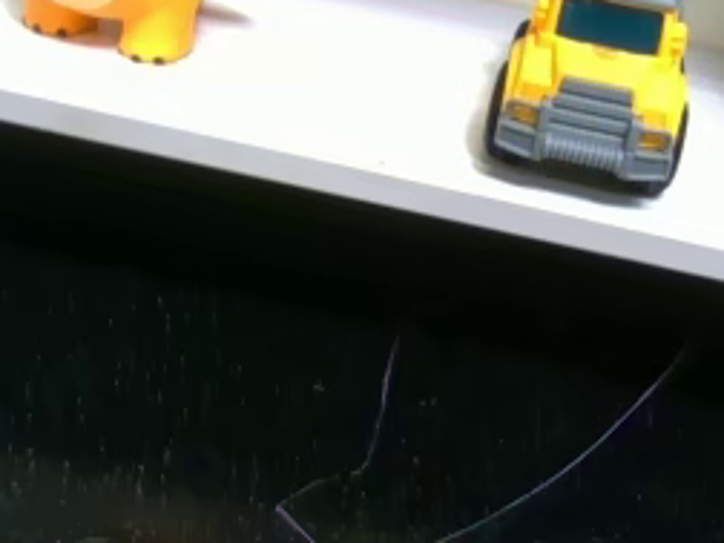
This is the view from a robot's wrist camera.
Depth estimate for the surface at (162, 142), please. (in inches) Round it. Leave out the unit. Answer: 12
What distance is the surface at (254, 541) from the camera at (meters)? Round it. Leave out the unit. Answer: 0.29
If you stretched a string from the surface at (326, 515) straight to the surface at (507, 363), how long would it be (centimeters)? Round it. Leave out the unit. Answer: 11
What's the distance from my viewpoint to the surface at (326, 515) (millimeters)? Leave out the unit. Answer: 295
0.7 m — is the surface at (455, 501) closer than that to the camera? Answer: yes
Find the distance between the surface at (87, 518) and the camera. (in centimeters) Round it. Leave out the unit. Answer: 29
